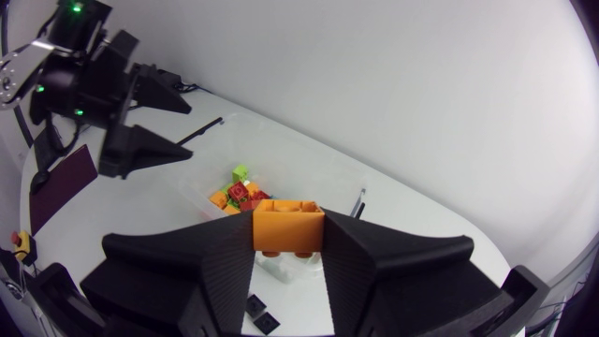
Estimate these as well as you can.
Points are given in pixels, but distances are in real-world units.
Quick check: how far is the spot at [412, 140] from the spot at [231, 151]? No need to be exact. Approximately 44 centimeters
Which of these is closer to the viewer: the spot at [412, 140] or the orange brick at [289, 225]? The orange brick at [289, 225]
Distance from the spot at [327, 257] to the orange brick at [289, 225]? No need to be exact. Approximately 2 centimeters
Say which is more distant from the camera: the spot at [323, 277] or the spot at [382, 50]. The spot at [382, 50]
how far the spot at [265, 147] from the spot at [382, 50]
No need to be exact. Approximately 35 centimeters
